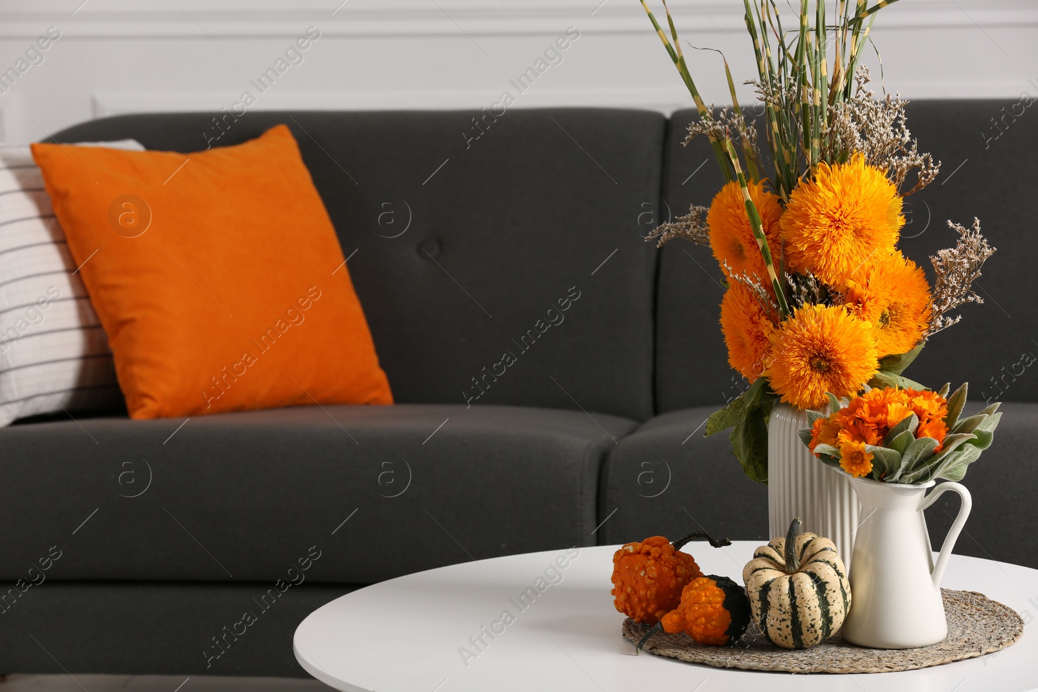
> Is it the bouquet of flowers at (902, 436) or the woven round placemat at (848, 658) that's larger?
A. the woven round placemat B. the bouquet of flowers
A. the woven round placemat
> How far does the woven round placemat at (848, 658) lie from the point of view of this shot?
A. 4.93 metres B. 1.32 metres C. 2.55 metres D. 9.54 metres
B. 1.32 metres
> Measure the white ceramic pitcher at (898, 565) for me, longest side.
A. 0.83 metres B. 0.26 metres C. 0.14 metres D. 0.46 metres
C. 0.14 metres
